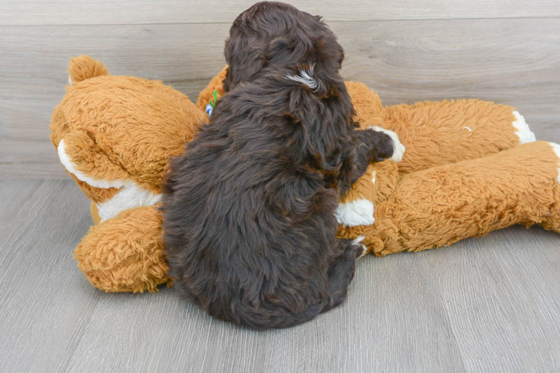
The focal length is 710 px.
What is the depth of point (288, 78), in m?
0.63
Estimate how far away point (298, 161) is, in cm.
63.7
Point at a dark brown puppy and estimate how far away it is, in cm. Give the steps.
Pixel: (271, 177)
Edges: (246, 326), (298, 10)
Size in the image = √((298 − 246)² + (326 − 10)²) = 320 px
Physical size ≈ 29.0 cm
Depth = focal length × physical size / size in the image = 710 × 29.0 / 320 = 64.3 cm
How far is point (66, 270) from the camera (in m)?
0.75
